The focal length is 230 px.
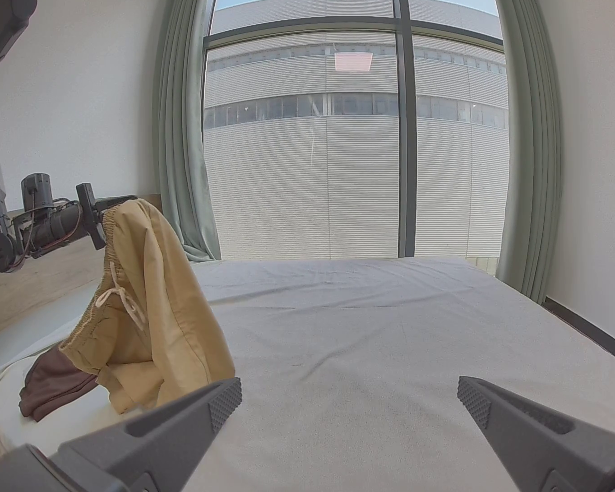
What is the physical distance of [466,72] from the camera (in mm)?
1134

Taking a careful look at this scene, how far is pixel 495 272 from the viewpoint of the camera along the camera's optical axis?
131.2 cm

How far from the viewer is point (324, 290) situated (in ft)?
3.169

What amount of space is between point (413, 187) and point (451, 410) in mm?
1273

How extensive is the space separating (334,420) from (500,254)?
5.050ft

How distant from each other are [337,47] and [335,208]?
113.7cm

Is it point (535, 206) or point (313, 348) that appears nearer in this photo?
point (313, 348)

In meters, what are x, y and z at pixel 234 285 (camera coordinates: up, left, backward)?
(-0.183, 0.345, -1.088)

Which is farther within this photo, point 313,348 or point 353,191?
point 353,191

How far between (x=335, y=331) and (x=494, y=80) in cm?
187.7

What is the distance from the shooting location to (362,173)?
149.5cm

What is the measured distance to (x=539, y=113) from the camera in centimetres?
93.1

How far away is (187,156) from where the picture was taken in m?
1.433

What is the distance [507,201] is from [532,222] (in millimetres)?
229

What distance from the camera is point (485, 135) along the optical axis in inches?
46.60

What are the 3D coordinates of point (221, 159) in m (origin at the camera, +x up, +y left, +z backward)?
(0.600, 0.609, -1.576)

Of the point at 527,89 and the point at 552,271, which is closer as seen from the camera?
the point at 527,89

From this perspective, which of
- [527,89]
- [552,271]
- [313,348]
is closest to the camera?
[313,348]

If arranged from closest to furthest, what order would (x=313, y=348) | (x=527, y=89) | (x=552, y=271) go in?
(x=313, y=348) → (x=527, y=89) → (x=552, y=271)

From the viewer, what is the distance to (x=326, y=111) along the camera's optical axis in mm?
1445

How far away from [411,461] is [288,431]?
214mm

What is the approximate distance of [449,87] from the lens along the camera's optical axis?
118.4 cm

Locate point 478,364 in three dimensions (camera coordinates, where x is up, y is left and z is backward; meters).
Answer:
(-0.274, -0.386, -0.407)
